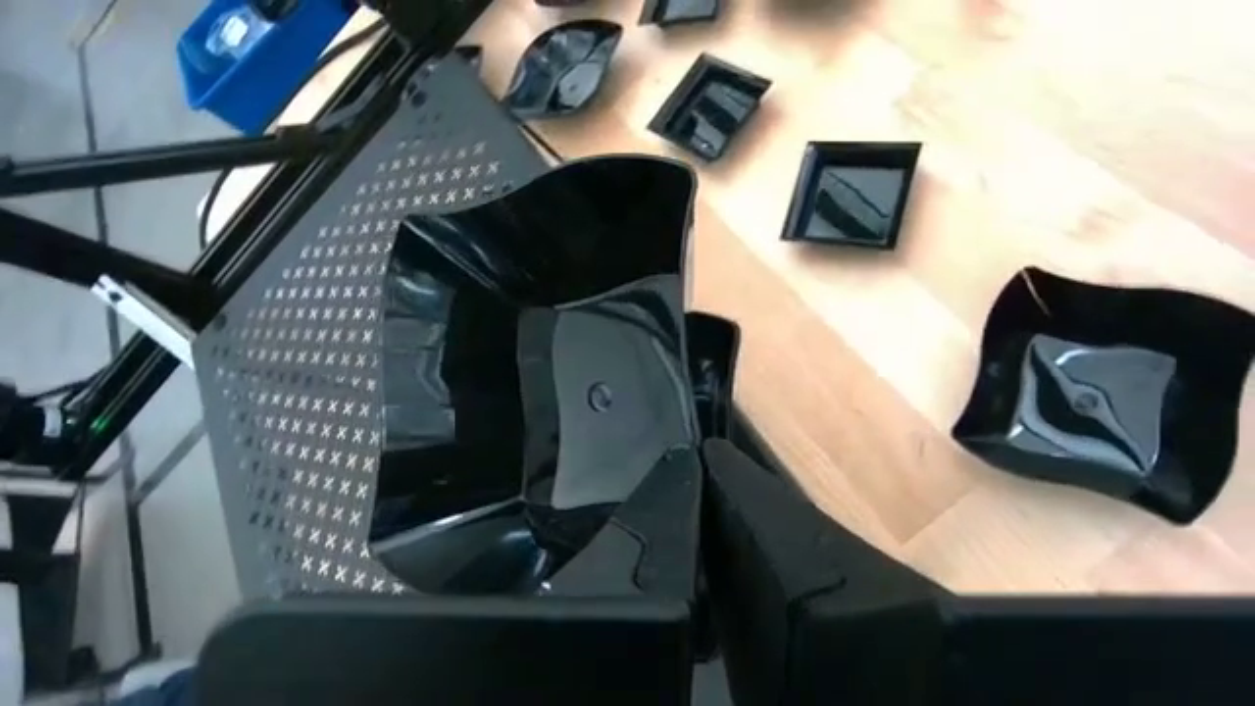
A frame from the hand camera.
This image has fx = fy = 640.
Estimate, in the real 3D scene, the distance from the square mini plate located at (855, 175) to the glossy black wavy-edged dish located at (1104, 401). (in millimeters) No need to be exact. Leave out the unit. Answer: 164
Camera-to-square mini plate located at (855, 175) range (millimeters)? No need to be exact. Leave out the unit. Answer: 350
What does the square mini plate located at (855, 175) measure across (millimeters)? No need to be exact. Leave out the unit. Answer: 59
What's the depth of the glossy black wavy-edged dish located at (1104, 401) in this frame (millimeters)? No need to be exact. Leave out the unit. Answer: 271
